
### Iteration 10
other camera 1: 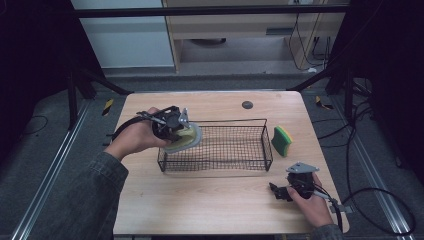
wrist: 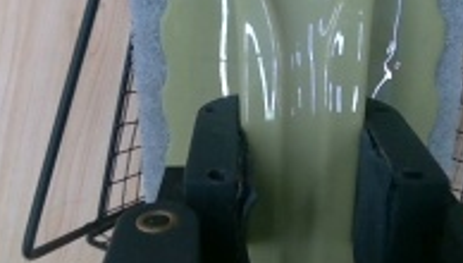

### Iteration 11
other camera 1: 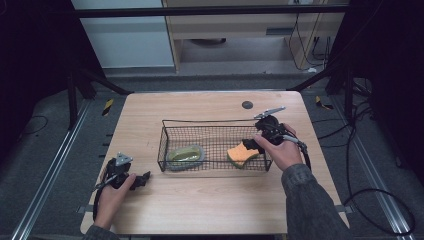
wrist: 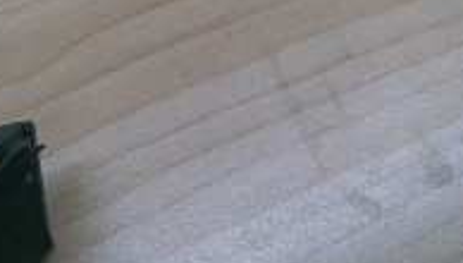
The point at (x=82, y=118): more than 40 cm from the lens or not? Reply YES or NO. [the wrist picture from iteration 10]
NO
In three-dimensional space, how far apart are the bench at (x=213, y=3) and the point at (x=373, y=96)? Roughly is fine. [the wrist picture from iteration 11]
About 4 cm
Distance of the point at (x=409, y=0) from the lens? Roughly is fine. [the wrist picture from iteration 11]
About 12 cm
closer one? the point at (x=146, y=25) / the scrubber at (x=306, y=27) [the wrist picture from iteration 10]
The scrubber at (x=306, y=27)
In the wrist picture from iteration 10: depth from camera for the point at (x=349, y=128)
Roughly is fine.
About 9 cm
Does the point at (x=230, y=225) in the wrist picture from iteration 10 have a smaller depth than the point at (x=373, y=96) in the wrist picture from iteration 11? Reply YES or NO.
YES
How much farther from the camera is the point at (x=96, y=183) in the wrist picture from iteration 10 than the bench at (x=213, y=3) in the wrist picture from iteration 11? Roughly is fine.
19 cm
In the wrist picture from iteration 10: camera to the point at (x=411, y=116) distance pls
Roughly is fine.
About 11 cm
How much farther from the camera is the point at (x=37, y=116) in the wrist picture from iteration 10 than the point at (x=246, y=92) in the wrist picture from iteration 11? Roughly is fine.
21 cm
